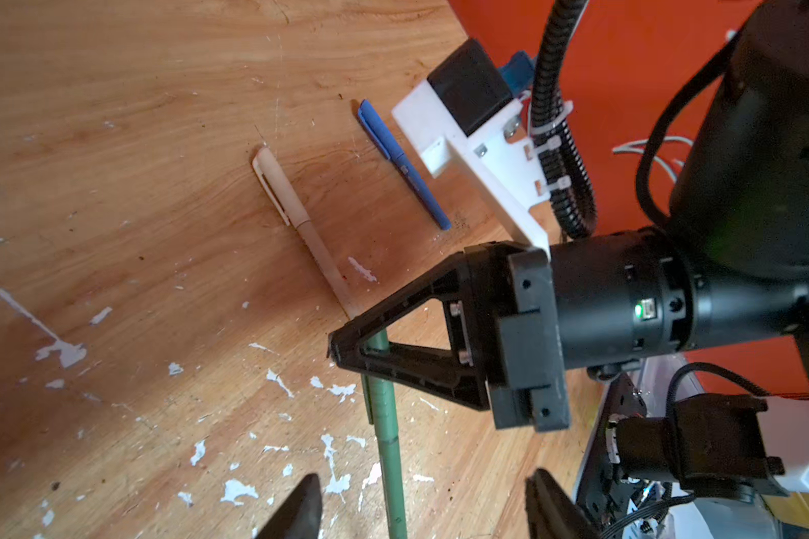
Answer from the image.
To bring the fingertips to the tan pen located at (x=294, y=211), the gripper must move 8.9 centimetres left, 2.5 centimetres up and 18.8 centimetres forward.
The horizontal and vertical correction to target the blue pen located at (x=400, y=164) is 1.5 centimetres left and 4.3 centimetres up.
Distance from the fingertips to the green pen located at (x=388, y=476): 10.8 centimetres.
The approach depth from the fingertips to the blue pen located at (x=400, y=164) is about 28.7 centimetres.
